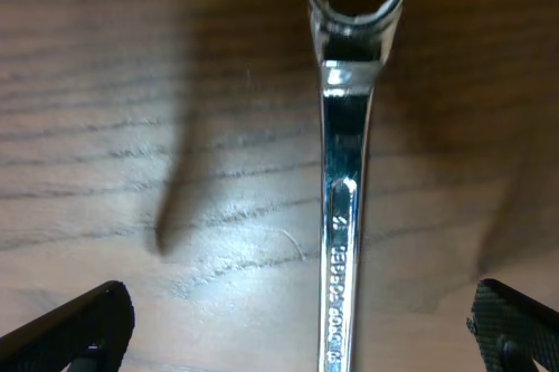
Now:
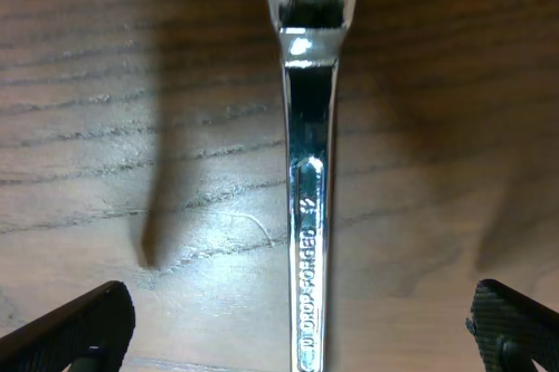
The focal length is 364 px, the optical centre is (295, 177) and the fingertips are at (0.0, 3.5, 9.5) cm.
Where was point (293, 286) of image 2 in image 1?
[323, 299]
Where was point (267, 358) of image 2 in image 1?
[293, 369]
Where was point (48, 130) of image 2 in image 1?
[102, 147]
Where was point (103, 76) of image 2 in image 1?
[154, 100]
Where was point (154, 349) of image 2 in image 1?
[184, 356]
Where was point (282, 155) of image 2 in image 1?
[316, 175]
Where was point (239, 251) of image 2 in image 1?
[271, 264]
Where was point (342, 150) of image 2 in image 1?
[373, 171]
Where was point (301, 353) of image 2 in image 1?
[328, 365]
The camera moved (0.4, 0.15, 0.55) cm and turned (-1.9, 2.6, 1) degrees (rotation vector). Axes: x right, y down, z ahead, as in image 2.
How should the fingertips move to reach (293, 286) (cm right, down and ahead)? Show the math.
Match in image 1: (323, 299)
Lens distortion: small, but the parallax is too slight for a reliable depth
Depth by eye: about 9.8 cm
Right of the camera = (x - centre x) * depth / focal length = (293 - 295) * 9.8 / 364 = -0.1 cm
Down from the camera = (y - centre y) * depth / focal length = (286 - 177) * 9.8 / 364 = 2.9 cm
From the fingertips = (right, down, depth) - fingertips = (-0.1, 2.9, 9.8) - (0.0, 3.5, 9.5) = (-0.1, -0.6, 0.3) cm
Between the fingers? yes
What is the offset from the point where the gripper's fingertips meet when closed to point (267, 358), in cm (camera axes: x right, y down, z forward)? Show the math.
Match in image 1: (293, 369)
Lens distortion: small
Without the rotation = (293, 369) rotated by (1.9, -2.6, -1) degrees = (280, 354)
Shift in x = 280 - 267 = 13 px
Pixels from centre = 280 - 295 = -15 px
Depth = (focal length * move right - pixels from centre * move ahead) / shift = (364 * 0.4 - (-15) * 0.55) / 13 = (145.6 - (-8.25)) / 13 = 153.85 / 13 = 11.8 cm
Right of the camera = (x - centre x) * depth / focal length = (267 - 295) * 11.8 / 364 = -0.9 cm
Down from the camera = (y - centre y) * depth / focal length = (358 - 177) * 11.8 / 364 = 5.9 cm
From the fingertips = (right, down, depth) - fingertips = (-0.9, 5.9, 11.8) - (0.0, 3.5, 9.5) = (-0.9, 2.4, 2.3) cm
Between the fingers? no
